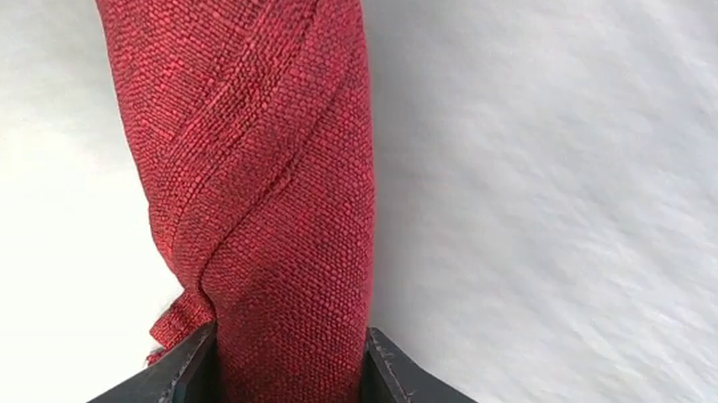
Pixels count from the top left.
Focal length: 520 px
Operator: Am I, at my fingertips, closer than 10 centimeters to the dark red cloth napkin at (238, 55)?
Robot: Yep.
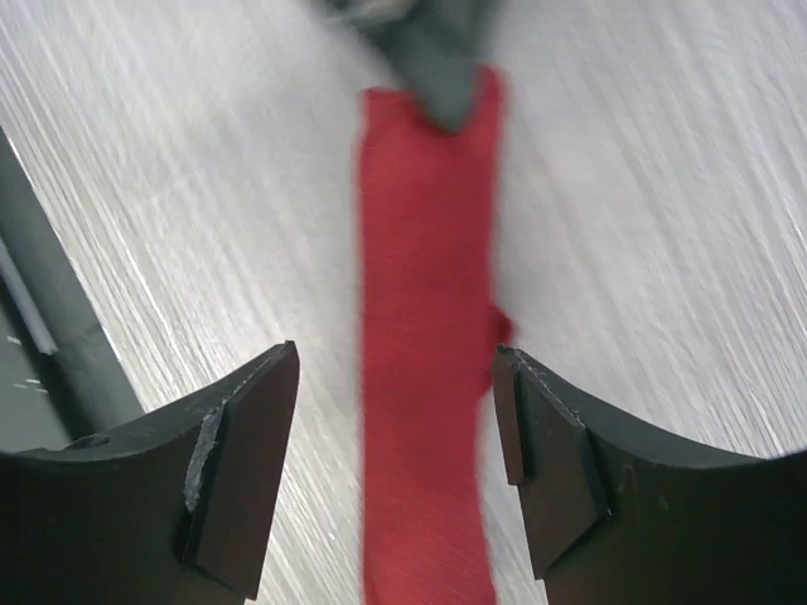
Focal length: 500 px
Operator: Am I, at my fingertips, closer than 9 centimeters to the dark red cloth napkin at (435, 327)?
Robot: Yep.
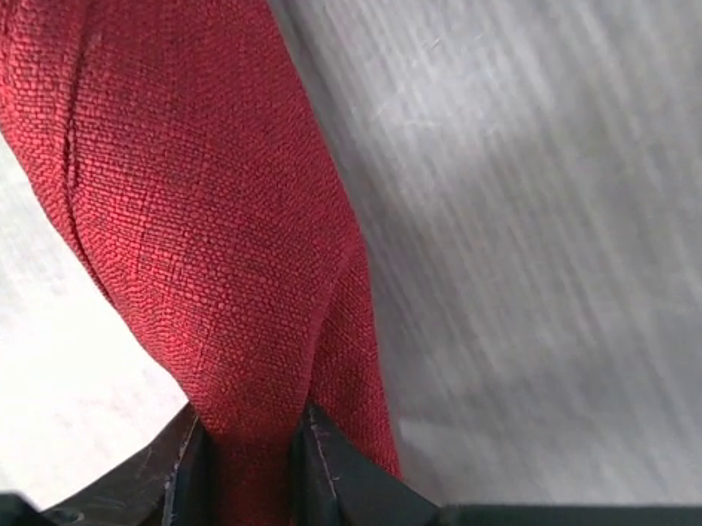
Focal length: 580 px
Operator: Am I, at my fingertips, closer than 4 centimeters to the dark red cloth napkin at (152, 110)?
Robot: Nope.
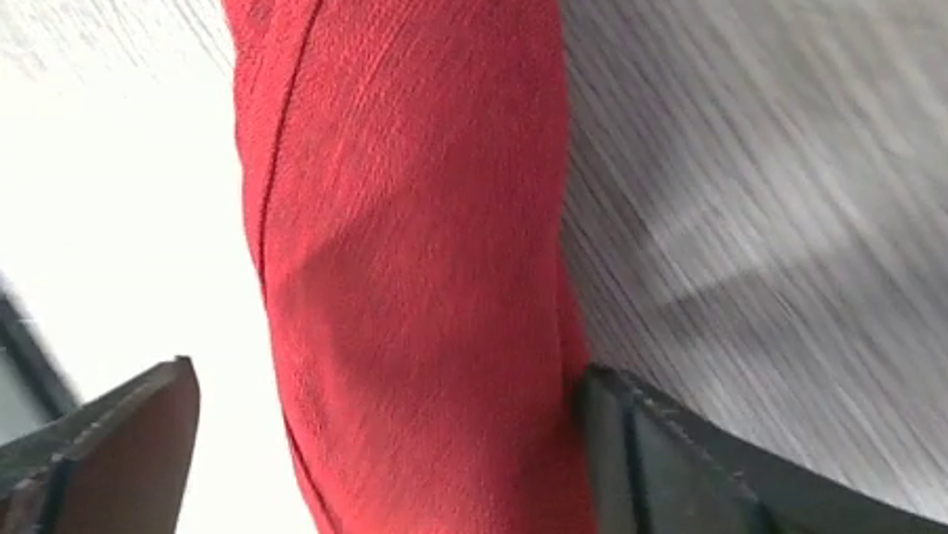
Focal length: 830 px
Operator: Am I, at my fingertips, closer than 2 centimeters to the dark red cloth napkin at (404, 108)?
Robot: Nope.
